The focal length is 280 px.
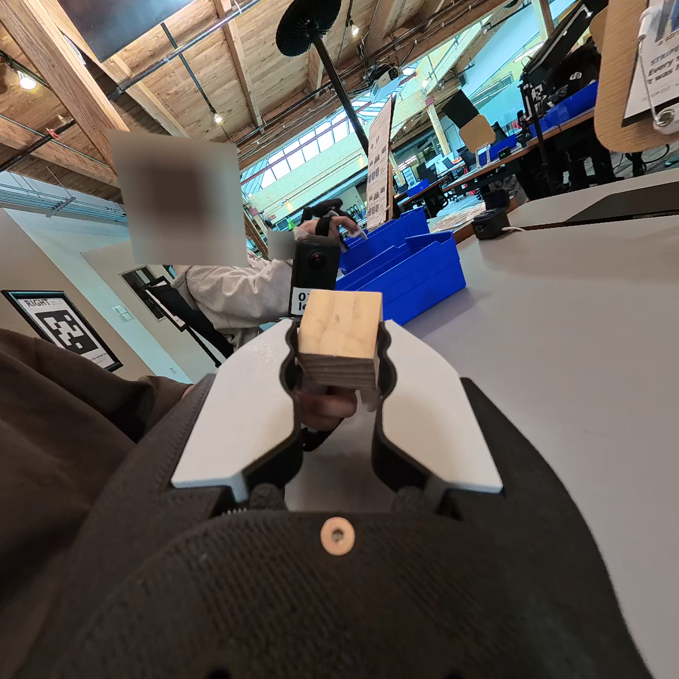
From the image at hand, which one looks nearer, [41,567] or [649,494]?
[649,494]

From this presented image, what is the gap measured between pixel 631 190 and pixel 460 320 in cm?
41.1

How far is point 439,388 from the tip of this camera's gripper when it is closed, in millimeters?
68

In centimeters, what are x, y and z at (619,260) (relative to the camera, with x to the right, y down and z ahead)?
(33.6, -9.5, 34.2)

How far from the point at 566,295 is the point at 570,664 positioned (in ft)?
1.306

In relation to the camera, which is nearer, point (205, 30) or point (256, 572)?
point (256, 572)

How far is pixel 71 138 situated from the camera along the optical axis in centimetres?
318.8

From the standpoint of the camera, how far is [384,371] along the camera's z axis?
105 mm

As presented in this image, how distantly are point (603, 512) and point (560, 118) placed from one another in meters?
2.443

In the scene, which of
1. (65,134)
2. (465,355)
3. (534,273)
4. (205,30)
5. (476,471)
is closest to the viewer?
(476,471)

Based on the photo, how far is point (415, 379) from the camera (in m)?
0.093

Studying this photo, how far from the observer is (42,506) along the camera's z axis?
0.757ft

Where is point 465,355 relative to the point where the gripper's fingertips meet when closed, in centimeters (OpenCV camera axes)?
(15.2, 2.7, 19.7)

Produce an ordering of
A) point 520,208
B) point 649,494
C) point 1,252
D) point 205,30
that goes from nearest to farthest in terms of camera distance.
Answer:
1. point 649,494
2. point 520,208
3. point 205,30
4. point 1,252

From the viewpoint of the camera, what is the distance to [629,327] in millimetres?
252

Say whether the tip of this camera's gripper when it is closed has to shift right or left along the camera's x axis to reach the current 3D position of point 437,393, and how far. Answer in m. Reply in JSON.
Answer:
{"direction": "right", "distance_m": 0.031}

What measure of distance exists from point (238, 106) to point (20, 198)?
10.603 ft

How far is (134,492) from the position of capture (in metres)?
0.060

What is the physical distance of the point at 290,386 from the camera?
0.347 feet

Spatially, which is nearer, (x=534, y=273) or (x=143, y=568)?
(x=143, y=568)

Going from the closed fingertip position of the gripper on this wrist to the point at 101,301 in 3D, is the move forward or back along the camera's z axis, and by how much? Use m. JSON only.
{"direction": "forward", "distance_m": 3.238}

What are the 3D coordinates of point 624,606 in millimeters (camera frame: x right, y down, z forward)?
(127, 119, 127)

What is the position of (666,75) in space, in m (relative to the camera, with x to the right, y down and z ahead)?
(0.260, -0.210, 0.226)

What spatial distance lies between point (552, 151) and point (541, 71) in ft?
1.428

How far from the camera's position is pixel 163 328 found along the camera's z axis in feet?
13.405

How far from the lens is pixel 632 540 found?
142 mm

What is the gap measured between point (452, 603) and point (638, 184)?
747 millimetres
